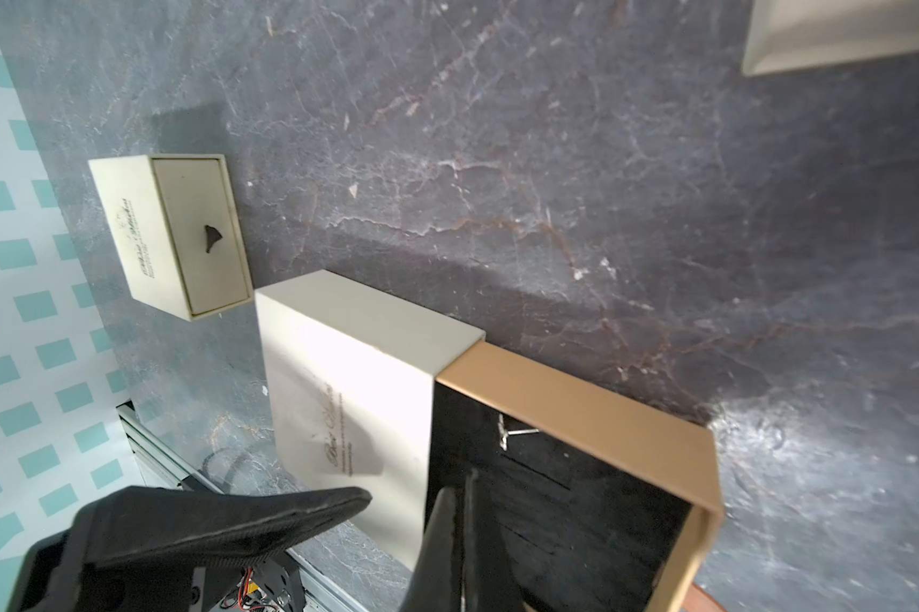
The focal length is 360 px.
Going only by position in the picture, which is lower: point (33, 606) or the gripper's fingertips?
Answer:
Point (33, 606).
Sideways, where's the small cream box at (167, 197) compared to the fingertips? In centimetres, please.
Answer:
Left 14.3 centimetres.
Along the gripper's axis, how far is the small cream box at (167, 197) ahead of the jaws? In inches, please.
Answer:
4.6 inches.
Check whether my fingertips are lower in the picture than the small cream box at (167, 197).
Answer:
Yes.
